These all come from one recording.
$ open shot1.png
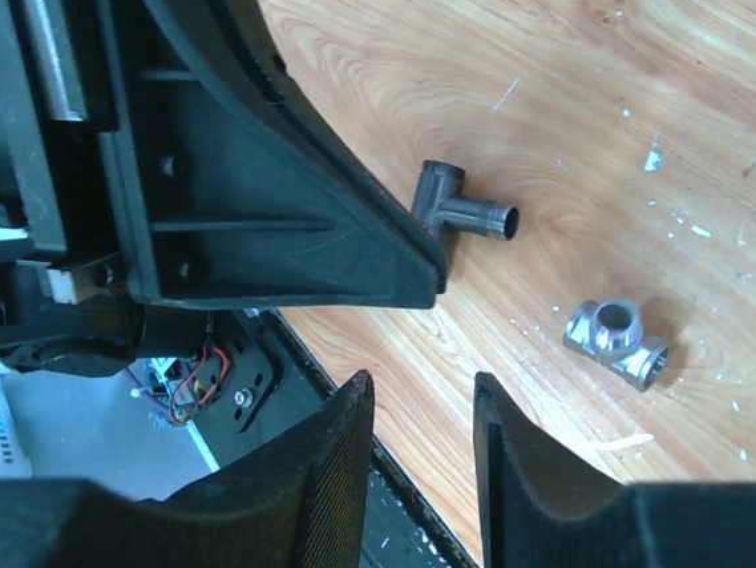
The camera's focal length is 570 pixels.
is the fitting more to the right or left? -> Right
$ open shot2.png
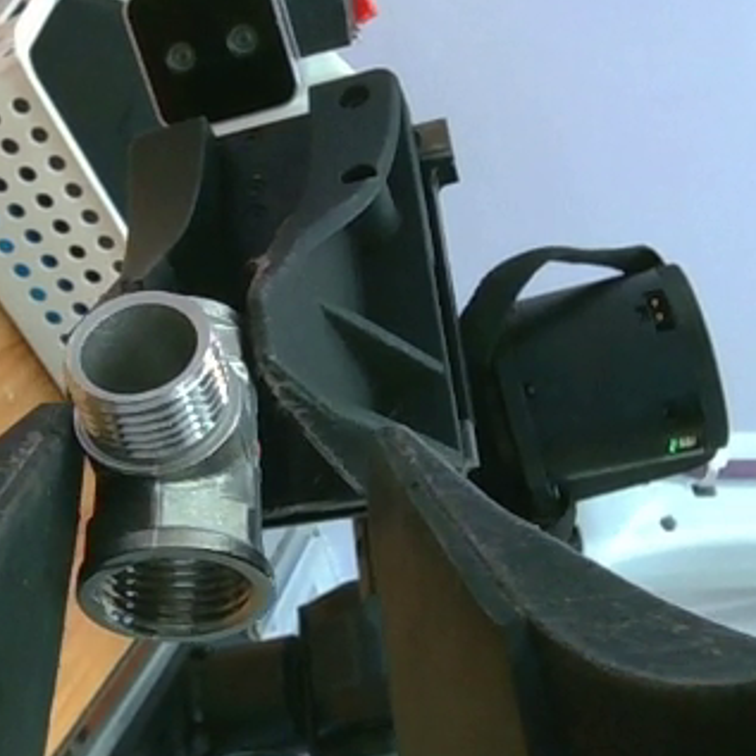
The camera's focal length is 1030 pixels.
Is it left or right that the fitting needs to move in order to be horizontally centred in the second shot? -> Right
